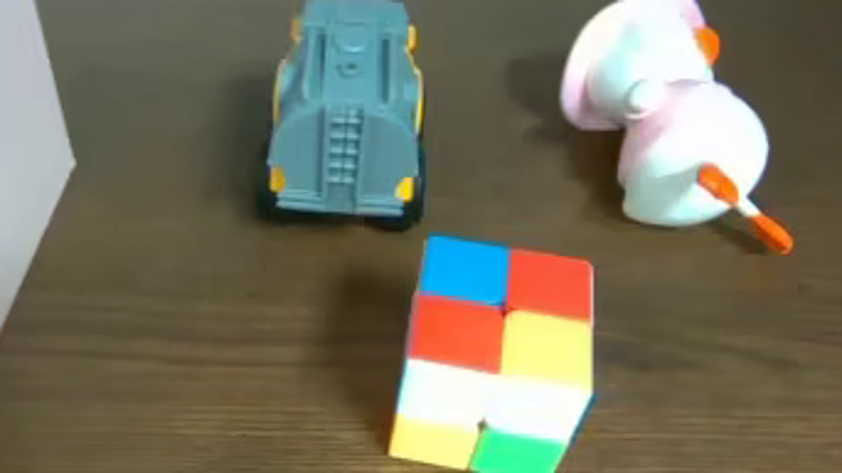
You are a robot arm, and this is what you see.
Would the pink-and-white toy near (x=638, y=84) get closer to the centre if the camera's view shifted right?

yes

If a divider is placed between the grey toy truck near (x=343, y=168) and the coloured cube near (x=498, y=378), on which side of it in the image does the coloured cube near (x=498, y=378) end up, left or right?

right

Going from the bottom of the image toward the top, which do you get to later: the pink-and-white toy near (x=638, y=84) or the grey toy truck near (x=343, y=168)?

the pink-and-white toy

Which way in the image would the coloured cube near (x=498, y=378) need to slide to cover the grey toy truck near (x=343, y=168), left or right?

left

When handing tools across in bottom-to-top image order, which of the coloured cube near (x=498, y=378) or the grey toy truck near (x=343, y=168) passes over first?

the coloured cube

